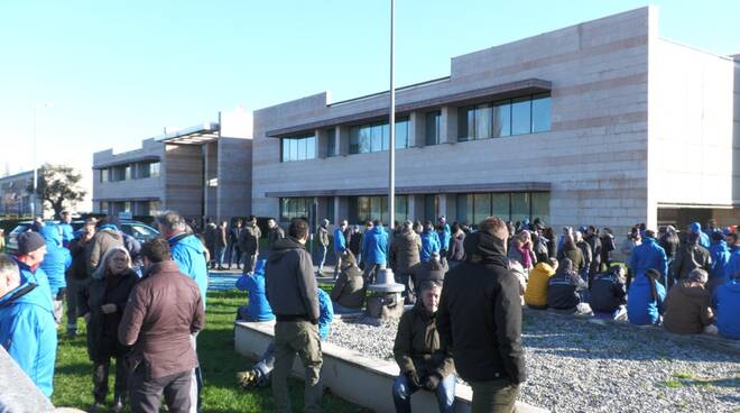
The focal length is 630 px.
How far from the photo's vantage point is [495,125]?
89.8 ft

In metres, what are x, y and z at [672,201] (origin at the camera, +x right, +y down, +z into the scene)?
(11.31, -0.19, 23.44)

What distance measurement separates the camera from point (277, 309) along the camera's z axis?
18.1 ft

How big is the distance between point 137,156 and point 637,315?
51.4 metres

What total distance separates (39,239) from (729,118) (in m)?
27.7

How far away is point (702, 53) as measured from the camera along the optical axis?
24.9m

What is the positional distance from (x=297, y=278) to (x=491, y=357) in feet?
7.15

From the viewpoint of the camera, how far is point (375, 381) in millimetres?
6086

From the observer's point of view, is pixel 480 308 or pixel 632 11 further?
pixel 632 11

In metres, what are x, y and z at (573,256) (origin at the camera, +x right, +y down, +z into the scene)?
(4.23, 1.04, 13.00)

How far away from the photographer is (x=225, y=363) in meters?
7.91

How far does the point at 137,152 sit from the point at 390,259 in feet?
154

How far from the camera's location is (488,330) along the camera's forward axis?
3.75 metres

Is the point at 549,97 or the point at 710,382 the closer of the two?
the point at 710,382

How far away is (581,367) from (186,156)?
153ft

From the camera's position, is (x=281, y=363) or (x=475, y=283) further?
(x=281, y=363)

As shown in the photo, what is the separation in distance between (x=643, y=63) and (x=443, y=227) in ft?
32.6

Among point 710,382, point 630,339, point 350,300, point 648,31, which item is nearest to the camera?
point 710,382

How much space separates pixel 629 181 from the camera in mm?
22469

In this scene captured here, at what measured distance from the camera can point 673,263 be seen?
12203mm

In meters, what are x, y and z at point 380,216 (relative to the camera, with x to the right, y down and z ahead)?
(0.58, 0.52, 34.06)

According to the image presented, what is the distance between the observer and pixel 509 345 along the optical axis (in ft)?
11.9

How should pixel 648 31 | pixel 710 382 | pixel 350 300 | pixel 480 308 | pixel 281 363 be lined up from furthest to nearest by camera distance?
pixel 648 31
pixel 350 300
pixel 710 382
pixel 281 363
pixel 480 308
